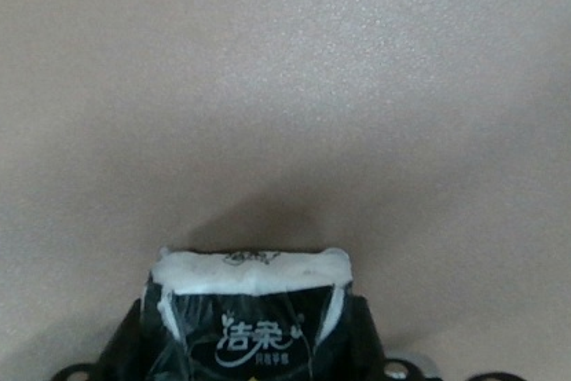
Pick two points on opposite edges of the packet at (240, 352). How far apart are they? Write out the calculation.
Physical size: about 4.7 cm
Endpoints: (143, 352), (344, 352)
Size in pixels = 344 - 143 = 201 px
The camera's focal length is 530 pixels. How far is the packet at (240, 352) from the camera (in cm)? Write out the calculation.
Depth = focal length * physical size / size in pixels = 530 * 4.7 / 201 = 12.4 cm
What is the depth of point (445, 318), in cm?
14.6
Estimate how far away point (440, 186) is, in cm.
14.6
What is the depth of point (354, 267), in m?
0.146
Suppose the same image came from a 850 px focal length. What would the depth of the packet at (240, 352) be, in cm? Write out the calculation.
Depth = focal length * physical size / size in pixels = 850 * 4.7 / 201 = 19.9 cm
